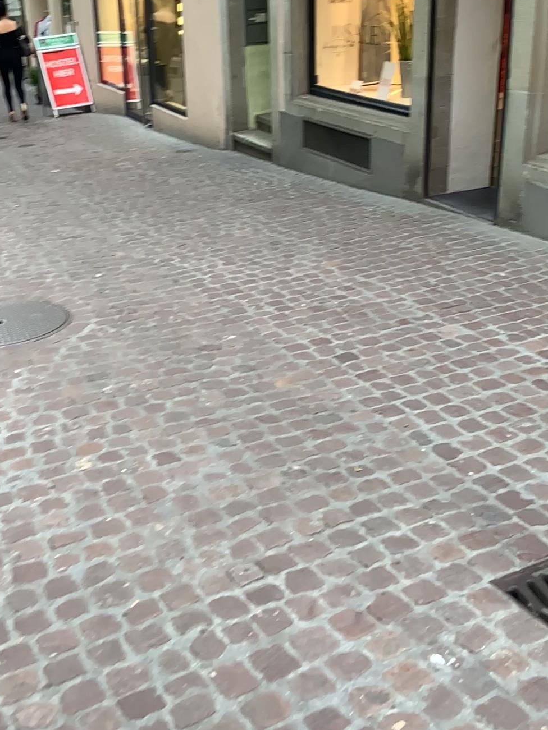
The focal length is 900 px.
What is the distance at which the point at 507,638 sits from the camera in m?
2.24

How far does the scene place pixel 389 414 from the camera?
3.35 meters

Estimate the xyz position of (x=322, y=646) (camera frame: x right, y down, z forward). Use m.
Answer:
(0.11, 0.67, 2.23)

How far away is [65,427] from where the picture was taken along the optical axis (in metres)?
3.32

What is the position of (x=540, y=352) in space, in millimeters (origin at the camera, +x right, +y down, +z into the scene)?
(1105, -58, 3789)

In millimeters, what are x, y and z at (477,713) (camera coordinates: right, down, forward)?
(434, 743, 2019)

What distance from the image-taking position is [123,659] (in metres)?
2.19

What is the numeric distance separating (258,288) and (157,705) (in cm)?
294

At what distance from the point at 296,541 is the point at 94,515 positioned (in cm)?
63

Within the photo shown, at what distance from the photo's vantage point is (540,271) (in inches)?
186

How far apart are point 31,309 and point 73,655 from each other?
2679 mm

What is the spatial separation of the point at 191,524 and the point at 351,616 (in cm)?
61

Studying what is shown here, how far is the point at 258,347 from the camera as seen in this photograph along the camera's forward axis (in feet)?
13.2

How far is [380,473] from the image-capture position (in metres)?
2.96

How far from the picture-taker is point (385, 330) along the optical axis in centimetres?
412

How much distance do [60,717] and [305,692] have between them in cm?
54

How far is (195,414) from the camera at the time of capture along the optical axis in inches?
134
